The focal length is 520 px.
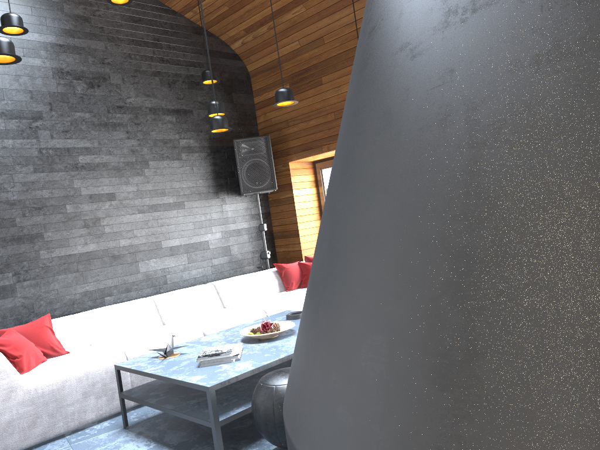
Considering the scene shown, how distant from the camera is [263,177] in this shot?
21.0 feet

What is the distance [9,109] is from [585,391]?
5.58 metres

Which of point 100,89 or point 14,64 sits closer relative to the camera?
point 14,64

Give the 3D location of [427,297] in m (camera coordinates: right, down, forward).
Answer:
(0.13, 0.07, 0.51)

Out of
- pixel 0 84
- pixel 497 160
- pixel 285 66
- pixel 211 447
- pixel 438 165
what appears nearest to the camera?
pixel 497 160

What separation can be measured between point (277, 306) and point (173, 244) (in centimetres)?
179

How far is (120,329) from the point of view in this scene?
4.49m

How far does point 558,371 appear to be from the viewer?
0.41m

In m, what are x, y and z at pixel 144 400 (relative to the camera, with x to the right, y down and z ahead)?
(-0.97, 1.10, 3.24)

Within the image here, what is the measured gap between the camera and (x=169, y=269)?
5.98m

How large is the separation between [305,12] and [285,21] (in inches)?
13.4

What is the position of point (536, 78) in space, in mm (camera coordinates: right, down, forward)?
(220, -135, 482)

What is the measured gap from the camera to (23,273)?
4.91 metres

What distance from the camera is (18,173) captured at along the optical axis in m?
4.96

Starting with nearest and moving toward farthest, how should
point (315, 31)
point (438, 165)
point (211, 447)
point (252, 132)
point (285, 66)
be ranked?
point (438, 165), point (211, 447), point (315, 31), point (285, 66), point (252, 132)

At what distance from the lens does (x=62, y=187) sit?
524 cm

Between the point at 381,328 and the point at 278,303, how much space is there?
14.7 feet

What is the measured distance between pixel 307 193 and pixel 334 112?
1.25 m

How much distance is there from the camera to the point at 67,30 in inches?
213

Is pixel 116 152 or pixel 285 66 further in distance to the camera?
pixel 285 66

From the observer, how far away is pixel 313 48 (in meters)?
6.24

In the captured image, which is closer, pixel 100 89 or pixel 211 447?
pixel 211 447

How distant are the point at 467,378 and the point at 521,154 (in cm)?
21
